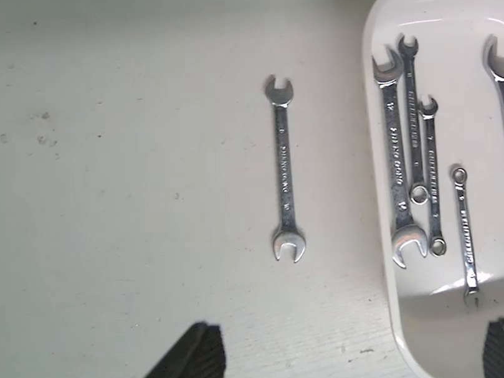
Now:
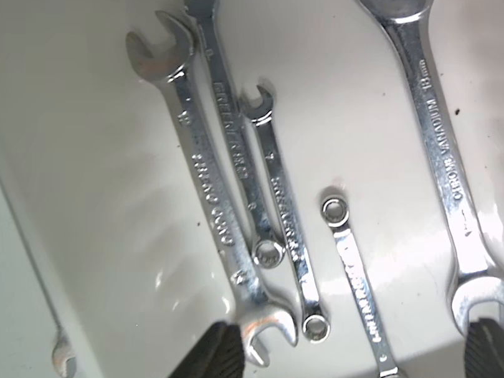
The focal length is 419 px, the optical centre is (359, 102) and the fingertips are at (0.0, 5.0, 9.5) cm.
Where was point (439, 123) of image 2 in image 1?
out of view
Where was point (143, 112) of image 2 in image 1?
[371, 98]
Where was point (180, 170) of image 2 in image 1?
[382, 135]
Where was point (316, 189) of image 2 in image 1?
[449, 163]
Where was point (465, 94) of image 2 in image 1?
out of view
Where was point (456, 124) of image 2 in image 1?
out of view
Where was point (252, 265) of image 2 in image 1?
[409, 200]
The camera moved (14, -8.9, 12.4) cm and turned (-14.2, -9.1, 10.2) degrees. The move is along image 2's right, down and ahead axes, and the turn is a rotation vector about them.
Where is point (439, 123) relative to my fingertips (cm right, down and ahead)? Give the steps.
Same point in image 1: out of view, so can't triangulate
Estimated depth: about 18.2 cm
Right of the camera = (x - centre x) * depth / focal length = (439 - 359) * 18.2 / 419 = 3.5 cm
Down from the camera = (y - centre y) * depth / focal length = (123 - 102) * 18.2 / 419 = 0.9 cm
From the fingertips = (right, down, depth) - fingertips = (3.5, 0.9, 18.2) - (0.0, 5.0, 9.5) = (3.5, -4.1, 8.7) cm
If I closed now, would that point be between the fingertips? no
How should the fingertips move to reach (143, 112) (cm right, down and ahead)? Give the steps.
Same point in image 1: (371, 98)
Lens distortion: small
Without the rotation = (371, 98) rotated by (14.2, 9.1, -10.2) degrees = (430, -17)
Disparity in x = 430 - 143 = 287 px
Pixels from centre = 430 - 359 = 71 px
Depth = (focal length * move right - pixels from centre * move ahead) / disparity = (419 * 14 - 71 * 12.4) / 287 = (5866 - 880.4) / 287 = 4985.6 / 287 = 17.4 cm
Right of the camera = (x - centre x) * depth / focal length = (143 - 359) * 17.4 / 419 = -9.0 cm
Down from the camera = (y - centre y) * depth / focal length = (112 - 102) * 17.4 / 419 = 0.4 cm
From the fingertips = (right, down, depth) - fingertips = (-9.0, 0.4, 17.4) - (0.0, 5.0, 9.5) = (-9.0, -4.6, 7.9) cm
If I closed now, would that point be between the fingertips? no
